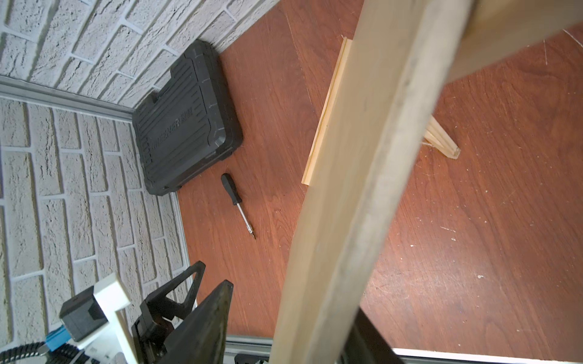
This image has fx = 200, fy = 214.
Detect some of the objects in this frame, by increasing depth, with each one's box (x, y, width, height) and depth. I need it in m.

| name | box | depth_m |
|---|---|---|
| thin wooden strip | [302, 37, 158, 148] | 0.316 |
| black plastic tool case | [132, 40, 111, 156] | 0.516 |
| black screwdriver | [221, 173, 35, 66] | 0.532 |

